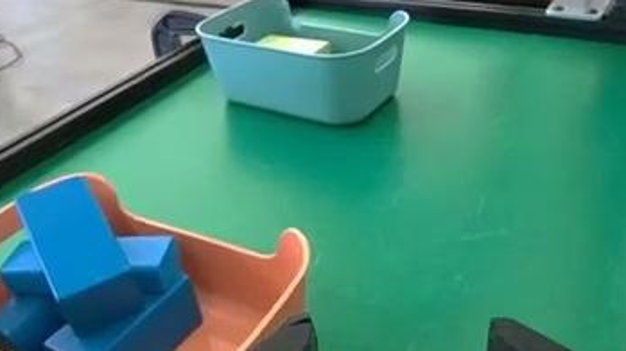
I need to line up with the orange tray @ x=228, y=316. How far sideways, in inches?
2.8 inches left
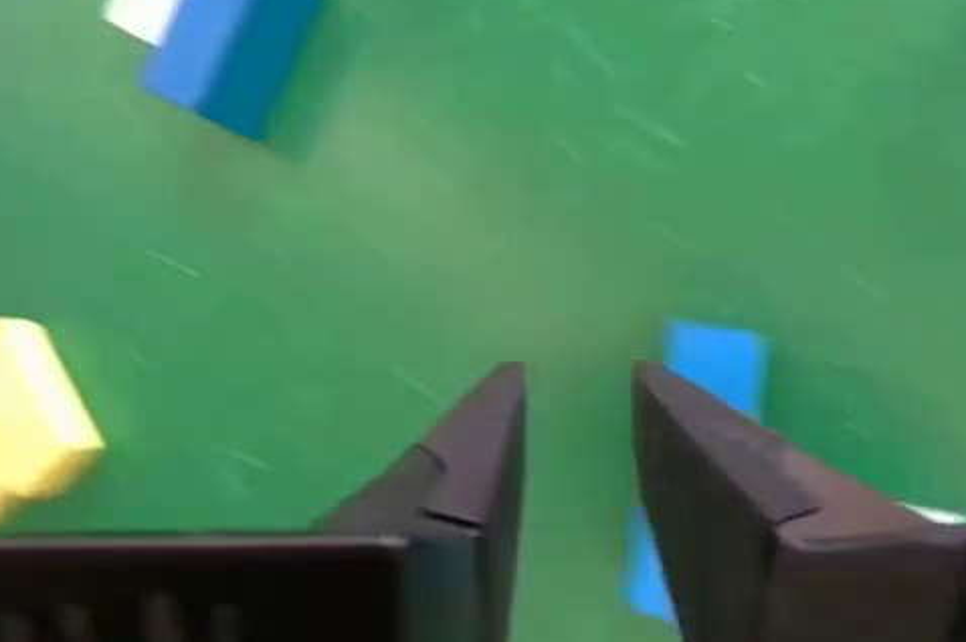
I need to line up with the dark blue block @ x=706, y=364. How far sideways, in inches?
1.4 inches right
